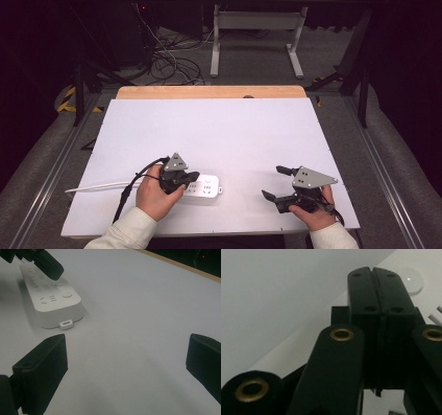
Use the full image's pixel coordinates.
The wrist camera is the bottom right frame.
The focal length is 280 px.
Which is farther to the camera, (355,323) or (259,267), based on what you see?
(259,267)

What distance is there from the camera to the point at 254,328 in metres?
0.15

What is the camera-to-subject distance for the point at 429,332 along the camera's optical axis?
0.253 ft

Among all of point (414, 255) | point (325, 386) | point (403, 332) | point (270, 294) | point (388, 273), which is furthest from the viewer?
point (270, 294)

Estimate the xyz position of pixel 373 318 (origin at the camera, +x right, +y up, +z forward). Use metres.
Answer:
(0.013, 0.004, 0.083)

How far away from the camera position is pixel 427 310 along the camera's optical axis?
12.6cm

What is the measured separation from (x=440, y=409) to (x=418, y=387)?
1.3 cm

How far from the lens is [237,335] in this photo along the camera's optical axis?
6.03 inches

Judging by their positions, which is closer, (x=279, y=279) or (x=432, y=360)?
(x=432, y=360)

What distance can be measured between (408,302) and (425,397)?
32mm

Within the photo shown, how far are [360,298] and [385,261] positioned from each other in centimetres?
5.5

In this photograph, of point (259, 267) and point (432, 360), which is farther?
point (259, 267)

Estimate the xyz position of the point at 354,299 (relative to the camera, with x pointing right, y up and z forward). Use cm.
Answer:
(0.8, 1.1, 9.0)

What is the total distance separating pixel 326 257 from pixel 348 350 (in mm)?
115

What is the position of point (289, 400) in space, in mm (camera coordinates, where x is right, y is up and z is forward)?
(-10, -16, 69)

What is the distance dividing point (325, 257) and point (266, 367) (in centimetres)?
8.6

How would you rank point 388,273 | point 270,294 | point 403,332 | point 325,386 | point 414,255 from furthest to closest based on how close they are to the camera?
point 270,294 > point 414,255 > point 388,273 > point 403,332 > point 325,386

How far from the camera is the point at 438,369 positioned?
0.206 ft

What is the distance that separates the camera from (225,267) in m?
0.17

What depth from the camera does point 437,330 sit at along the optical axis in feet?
0.25

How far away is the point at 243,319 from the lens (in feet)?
0.51

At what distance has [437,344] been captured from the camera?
0.236 feet
